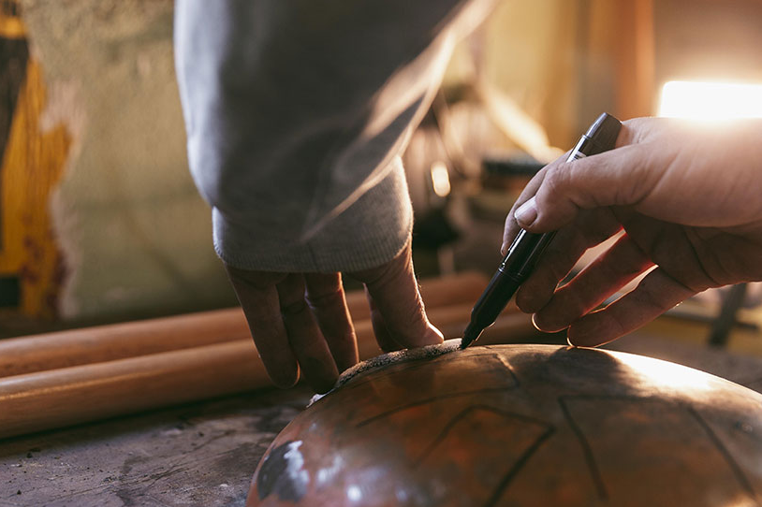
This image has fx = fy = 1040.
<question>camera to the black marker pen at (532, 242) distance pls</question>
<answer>Roughly 497mm.</answer>
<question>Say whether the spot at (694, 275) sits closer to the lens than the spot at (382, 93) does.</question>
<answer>No.</answer>
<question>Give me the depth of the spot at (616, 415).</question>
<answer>440mm from the camera.</answer>
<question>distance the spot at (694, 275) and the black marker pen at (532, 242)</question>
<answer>approx 97mm</answer>
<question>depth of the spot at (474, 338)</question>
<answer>Estimated at 524mm.</answer>
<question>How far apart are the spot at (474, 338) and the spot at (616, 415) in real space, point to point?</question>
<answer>That's roughly 101mm.</answer>
